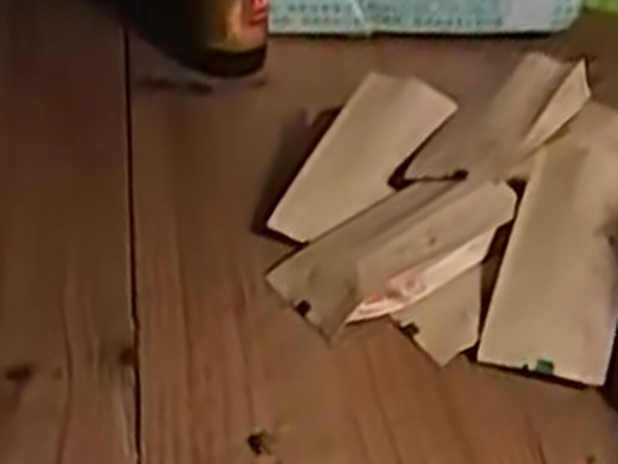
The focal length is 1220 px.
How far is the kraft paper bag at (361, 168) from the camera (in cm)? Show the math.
Edge pixels: (422, 80), (293, 241)
Real size ≈ 9.8 cm
Apparent size = √((422 - 293)² + (241 - 80)²) = 206 px
Depth = focal length × real size / apparent size = 1220 × 9.8 / 206 = 58.0 cm
